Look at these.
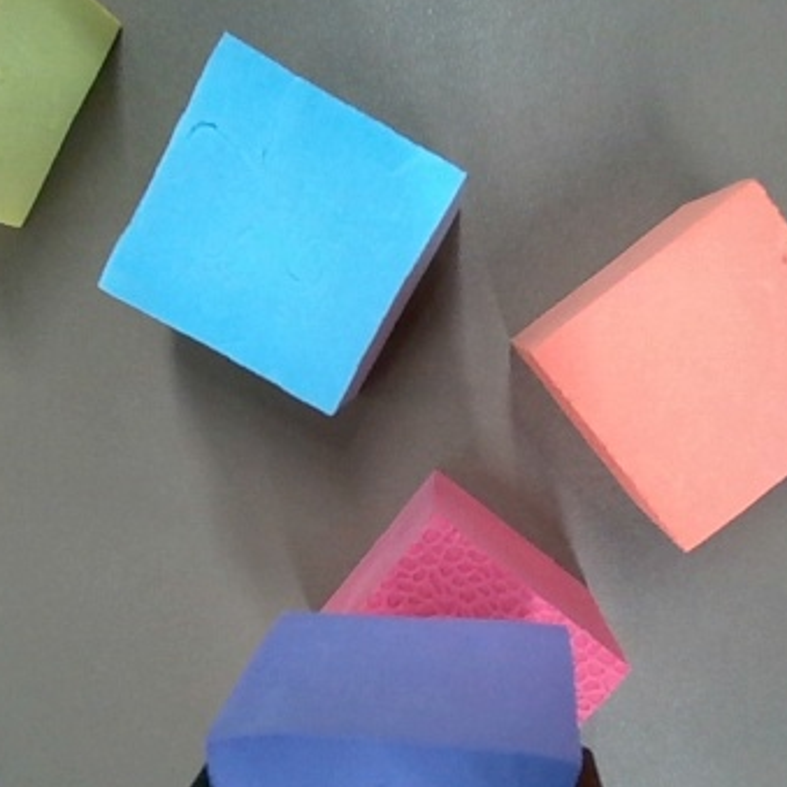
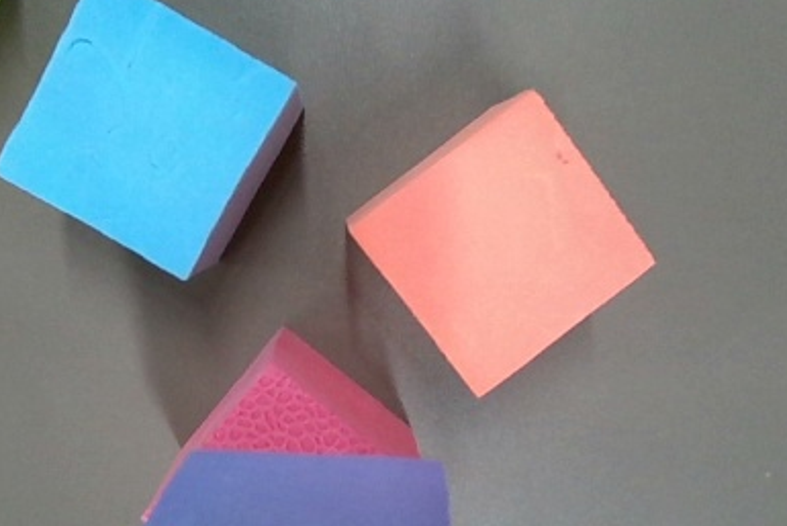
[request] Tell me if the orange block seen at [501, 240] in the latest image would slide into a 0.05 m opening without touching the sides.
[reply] no
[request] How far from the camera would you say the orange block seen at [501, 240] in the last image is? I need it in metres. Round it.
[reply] 0.21 m
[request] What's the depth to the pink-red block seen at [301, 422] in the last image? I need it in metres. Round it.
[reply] 0.22 m
